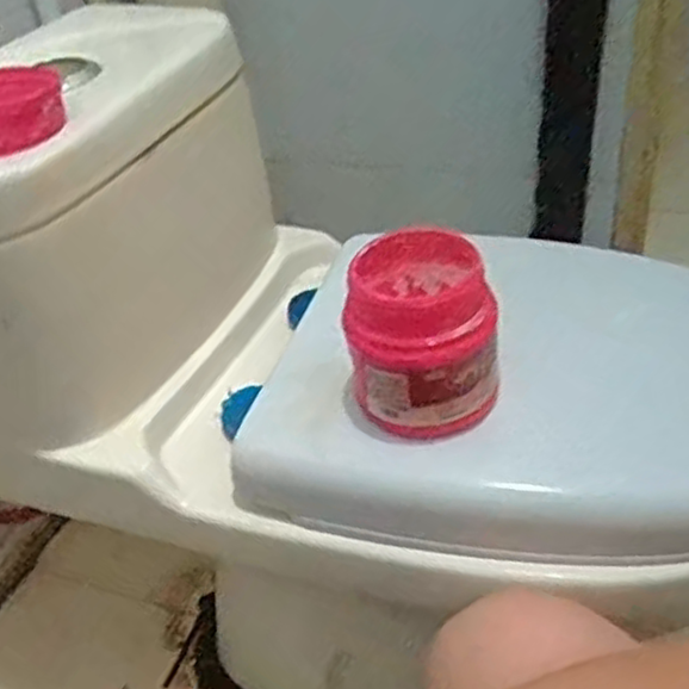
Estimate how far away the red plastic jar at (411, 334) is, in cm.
56.8
